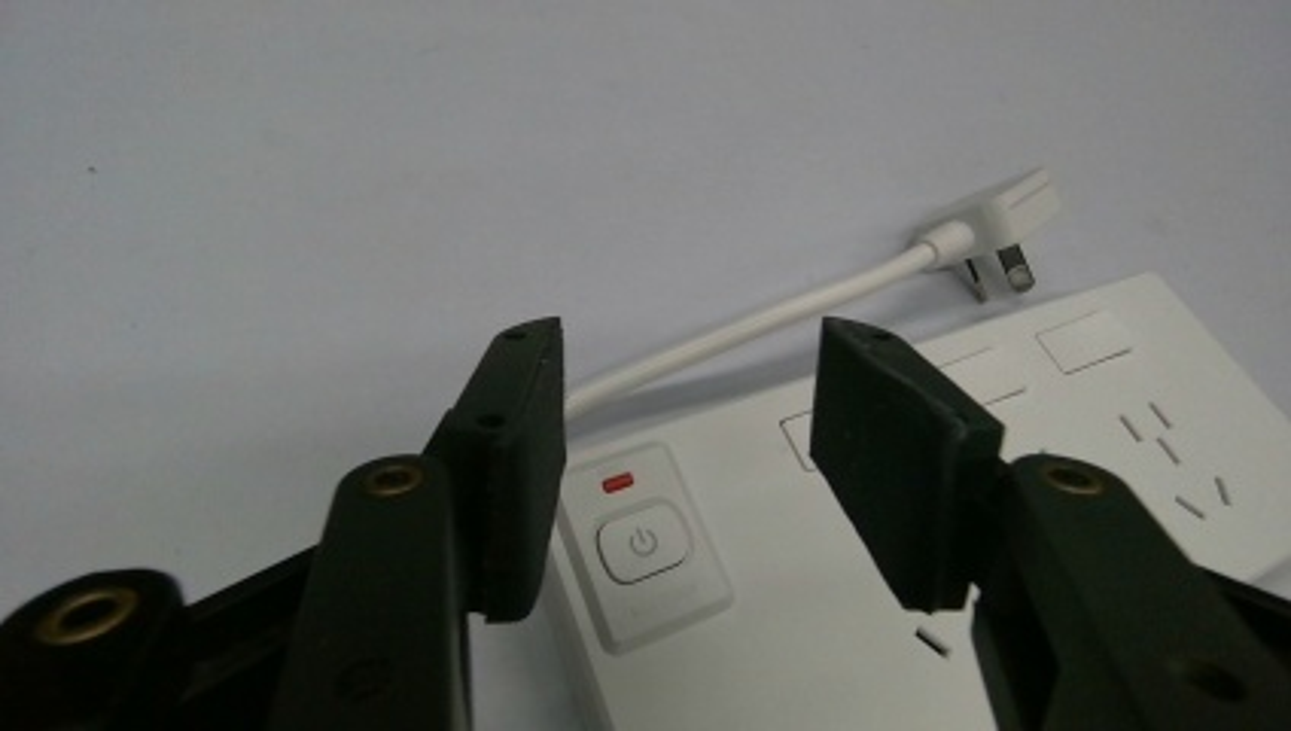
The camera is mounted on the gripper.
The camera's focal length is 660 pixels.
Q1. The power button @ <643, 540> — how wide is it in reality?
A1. About 18 millimetres.

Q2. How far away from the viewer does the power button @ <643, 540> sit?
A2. About 139 millimetres.

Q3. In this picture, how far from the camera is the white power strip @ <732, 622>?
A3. About 136 millimetres.

